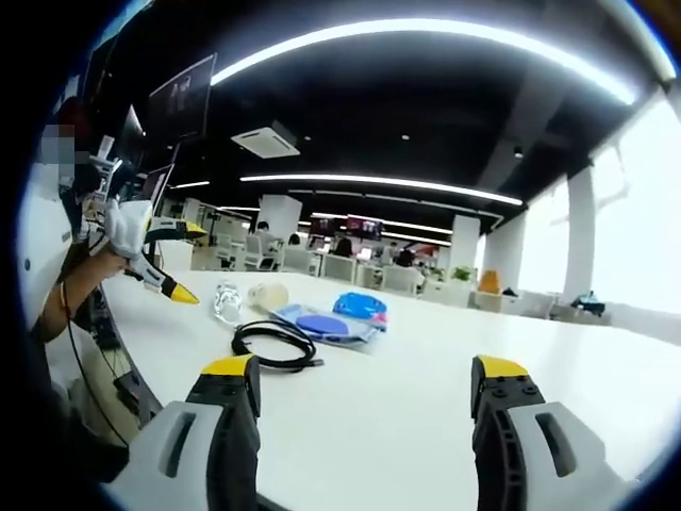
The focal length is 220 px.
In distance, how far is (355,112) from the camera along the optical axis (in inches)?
106.86

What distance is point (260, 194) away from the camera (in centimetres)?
510.8

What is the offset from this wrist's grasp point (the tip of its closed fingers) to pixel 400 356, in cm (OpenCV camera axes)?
(6.2, 11.8, 24.8)

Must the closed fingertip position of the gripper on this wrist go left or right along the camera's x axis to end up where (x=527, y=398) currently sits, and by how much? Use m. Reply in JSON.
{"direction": "right", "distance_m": 0.053}

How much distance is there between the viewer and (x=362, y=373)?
0.292 m

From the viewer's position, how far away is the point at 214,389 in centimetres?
6.7

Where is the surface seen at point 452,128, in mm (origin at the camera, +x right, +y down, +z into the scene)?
(1338, -1889, 2653)

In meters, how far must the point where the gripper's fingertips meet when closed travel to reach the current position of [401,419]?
0.133

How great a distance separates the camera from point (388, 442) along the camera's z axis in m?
0.153

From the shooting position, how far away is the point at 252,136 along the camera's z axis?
3.049 metres

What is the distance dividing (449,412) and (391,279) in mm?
2918

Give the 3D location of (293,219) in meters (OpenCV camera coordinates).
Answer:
(-1.588, -0.945, 5.168)

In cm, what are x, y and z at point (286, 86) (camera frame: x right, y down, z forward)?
(-96.1, -227.4, 220.9)

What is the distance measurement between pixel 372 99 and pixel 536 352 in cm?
310.1

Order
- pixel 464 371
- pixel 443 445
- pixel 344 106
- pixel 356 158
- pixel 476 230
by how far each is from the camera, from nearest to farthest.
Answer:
pixel 443 445 < pixel 464 371 < pixel 344 106 < pixel 356 158 < pixel 476 230

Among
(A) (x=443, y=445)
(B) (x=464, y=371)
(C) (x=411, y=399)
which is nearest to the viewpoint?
(A) (x=443, y=445)

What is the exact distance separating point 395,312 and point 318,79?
2.833m

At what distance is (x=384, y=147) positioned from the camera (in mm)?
3458

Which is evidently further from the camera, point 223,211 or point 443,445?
point 223,211

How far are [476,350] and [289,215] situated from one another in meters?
5.244

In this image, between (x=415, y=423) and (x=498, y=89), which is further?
(x=498, y=89)

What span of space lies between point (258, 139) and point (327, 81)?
5.504 ft

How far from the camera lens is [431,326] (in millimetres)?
624

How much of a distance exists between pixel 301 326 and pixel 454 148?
3686 millimetres

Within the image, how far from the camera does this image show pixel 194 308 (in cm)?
36.2

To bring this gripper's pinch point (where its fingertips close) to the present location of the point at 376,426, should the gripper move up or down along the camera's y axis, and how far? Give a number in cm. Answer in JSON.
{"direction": "down", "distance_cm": 10.8}

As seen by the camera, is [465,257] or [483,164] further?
[465,257]
